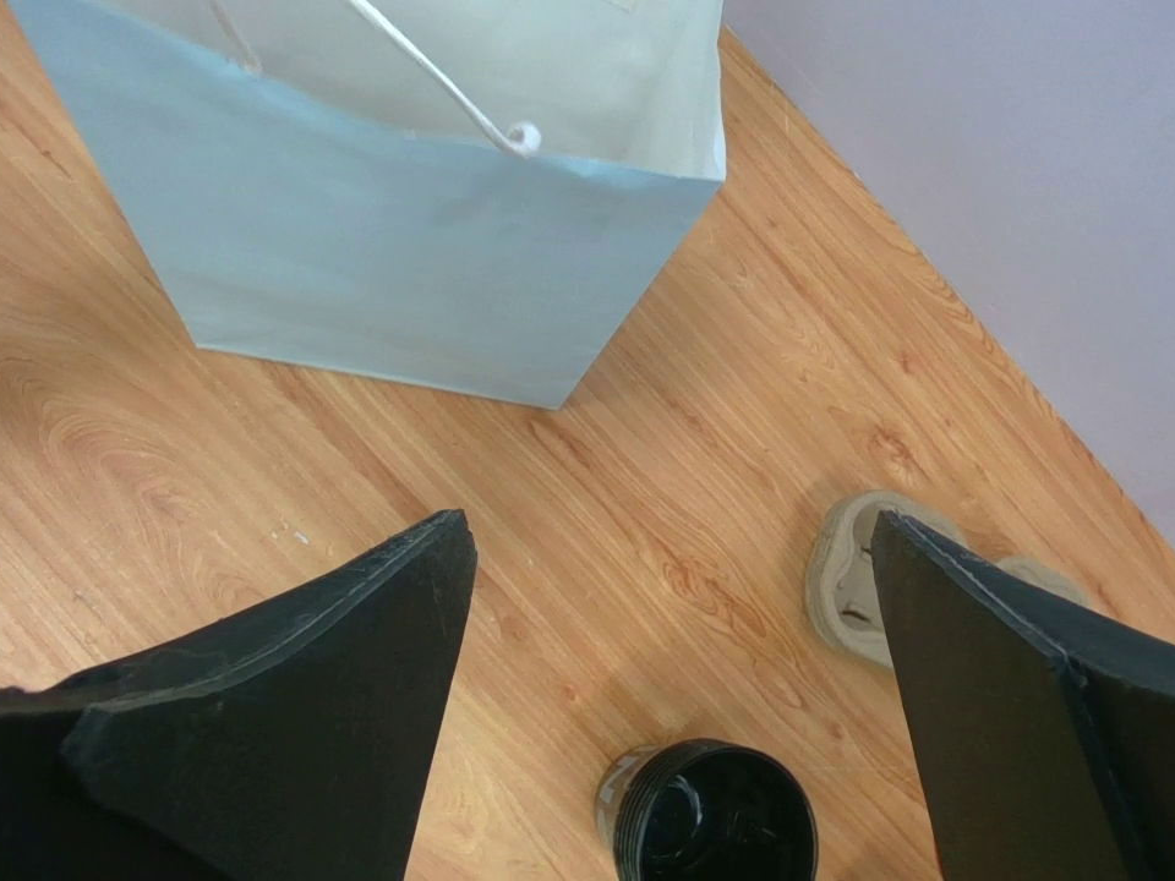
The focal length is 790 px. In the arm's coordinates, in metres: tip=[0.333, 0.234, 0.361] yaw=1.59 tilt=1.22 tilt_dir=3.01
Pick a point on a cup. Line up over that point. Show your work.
Cup: pixel (709, 817)
Where the gripper would land: (460, 635)
Gap right in the image ≈ 0.135 m
Gap up in the image ≈ -0.098 m
Image right, in the arm's axes = (cos(yaw), sin(yaw)) = (cos(1.59), sin(1.59)) = (-0.019, 1.000)
Image up, in the arm's axes = (-sin(yaw), cos(yaw)) = (-1.000, -0.019)
Move = gap right * image right + gap up * image up = 0.135 * (-0.019, 1.000) + (-0.098) * (-1.000, -0.019) = (0.095, 0.137) m
New position = tip + move = (0.333, 0.234) + (0.095, 0.137) = (0.428, 0.371) m
Distance to move = sqrt(0.095^2 + 0.137^2) = 0.167 m
Lined up already (within 0.02 m)? 0.167 >= 0.02, so no
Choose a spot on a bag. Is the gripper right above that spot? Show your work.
Bag: pixel (402, 257)
Where the gripper would land: (460, 635)
Gap right in the image ≈ -0.054 m
Gap up in the image ≈ 0.138 m
Image right, in the arm's axes = (cos(yaw), sin(yaw)) = (cos(1.59), sin(1.59)) = (-0.019, 1.000)
Image up, in the arm's axes = (-sin(yaw), cos(yaw)) = (-1.000, -0.019)
Move = gap right * image right + gap up * image up = -0.054 * (-0.019, 1.000) + 0.138 * (-1.000, -0.019) = (-0.137, -0.057) m
New position = tip + move = (0.333, 0.234) + (-0.137, -0.057) = (0.196, 0.177) m
Distance to move = sqrt((-0.137)^2 + (-0.057)^2) = 0.148 m
Lined up (within 0.02 m)? 0.148 >= 0.02, so no
